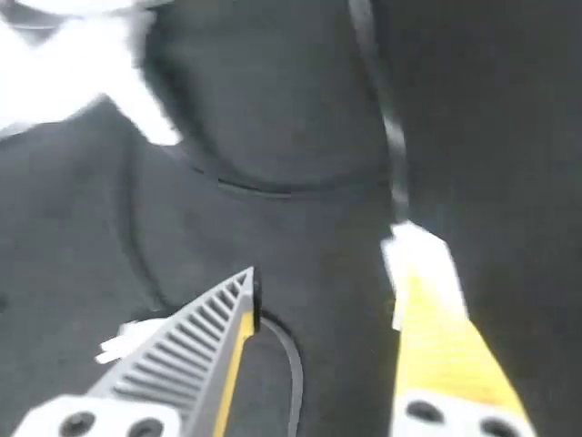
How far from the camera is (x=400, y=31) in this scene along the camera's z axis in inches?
8.65

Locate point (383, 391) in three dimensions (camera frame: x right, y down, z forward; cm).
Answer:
(6.3, 10.9, 25.6)

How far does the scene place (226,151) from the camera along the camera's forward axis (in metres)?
0.23

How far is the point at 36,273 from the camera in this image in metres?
0.24

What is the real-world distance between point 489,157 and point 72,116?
231 mm

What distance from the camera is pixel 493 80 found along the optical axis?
0.736 ft

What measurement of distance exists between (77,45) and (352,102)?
14.3 cm

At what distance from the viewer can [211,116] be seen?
22.7 centimetres

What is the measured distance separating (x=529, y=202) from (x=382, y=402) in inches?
5.81

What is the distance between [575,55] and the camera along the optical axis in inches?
8.73

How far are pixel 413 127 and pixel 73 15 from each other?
0.594ft

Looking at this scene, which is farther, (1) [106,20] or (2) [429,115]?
(2) [429,115]

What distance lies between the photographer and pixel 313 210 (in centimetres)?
23.7

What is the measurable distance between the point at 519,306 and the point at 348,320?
10.1 cm

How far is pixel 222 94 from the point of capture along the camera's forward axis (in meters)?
0.23

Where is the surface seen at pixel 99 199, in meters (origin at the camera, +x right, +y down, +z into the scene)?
(-0.103, -0.008, 0.235)

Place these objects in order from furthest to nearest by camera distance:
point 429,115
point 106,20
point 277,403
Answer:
point 277,403 > point 429,115 > point 106,20

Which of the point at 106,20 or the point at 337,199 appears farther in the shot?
the point at 337,199

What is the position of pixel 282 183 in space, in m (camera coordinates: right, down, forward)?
(0.001, -0.017, 0.234)

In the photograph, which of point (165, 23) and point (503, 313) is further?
point (503, 313)

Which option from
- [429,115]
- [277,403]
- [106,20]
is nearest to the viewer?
[106,20]

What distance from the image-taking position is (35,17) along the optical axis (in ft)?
0.65

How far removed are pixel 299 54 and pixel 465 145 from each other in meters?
0.10
